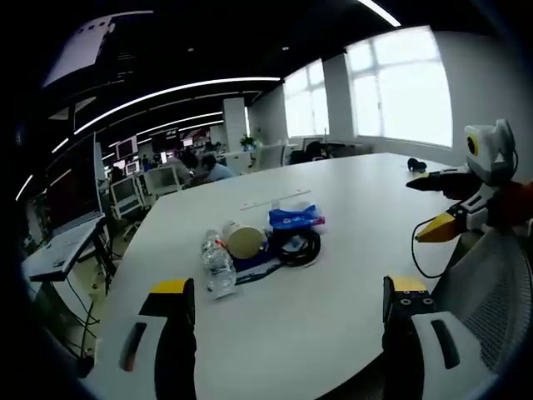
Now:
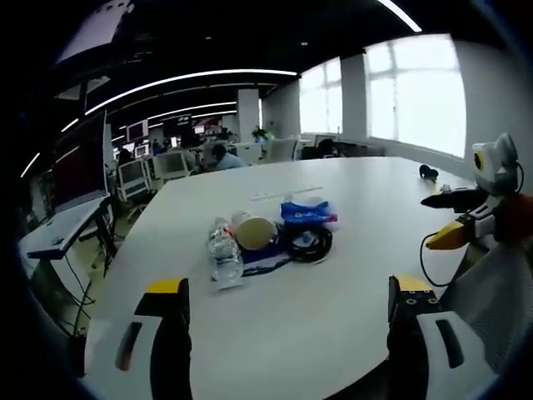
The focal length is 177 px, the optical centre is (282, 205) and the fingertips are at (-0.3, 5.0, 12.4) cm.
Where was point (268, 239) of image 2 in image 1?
[258, 247]
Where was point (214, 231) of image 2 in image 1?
[206, 243]
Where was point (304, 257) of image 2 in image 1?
[294, 261]
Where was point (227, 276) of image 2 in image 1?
[222, 285]
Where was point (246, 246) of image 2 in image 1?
[237, 255]
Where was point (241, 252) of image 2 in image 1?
[233, 262]
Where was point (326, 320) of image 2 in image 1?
[318, 320]
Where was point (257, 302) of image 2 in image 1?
[252, 308]
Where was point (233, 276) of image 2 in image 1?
[227, 285]
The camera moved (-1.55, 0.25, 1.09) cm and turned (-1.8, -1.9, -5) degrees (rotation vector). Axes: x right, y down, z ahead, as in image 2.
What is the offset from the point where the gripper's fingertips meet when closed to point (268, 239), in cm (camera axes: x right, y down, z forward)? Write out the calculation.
Match in image 1: (258, 247)
Lens distortion: small
With the camera's turn undone = (258, 247) rotated by (1.8, 1.9, 5) degrees = (261, 239)
Parallax in x = 261 − 268 = -7 px, too small to triangulate
Depth ≈ 33.8 cm
Right of the camera = (x − centre x) × depth / focal length = (268 − 282) × 33.8 / 177 = -2.7 cm
Down from the camera = (y − centre y) × depth / focal length = (239 − 205) × 33.8 / 177 = 6.5 cm
From the fingertips = (right, down, depth) − fingertips = (-2.7, 6.5, 33.8) − (-0.3, 5.0, 12.4) = (-2.4, 1.5, 21.4) cm
Between the fingers? no
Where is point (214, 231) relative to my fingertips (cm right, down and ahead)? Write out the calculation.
Match in image 1: (206, 243)
Lens distortion: small
With the camera's turn undone = (206, 243) rotated by (1.8, 1.9, 5) degrees = (211, 230)
Parallax in x = 211 − 214 = -3 px, too small to triangulate
Depth ≈ 31.7 cm
Right of the camera ≈ -13.0 cm
Down from the camera ≈ 4.9 cm
From the fingertips = (right, down, depth) − fingertips = (-13.0, 4.9, 31.7) − (-0.3, 5.0, 12.4) = (-12.7, -0.1, 19.3) cm
Between the fingers? no
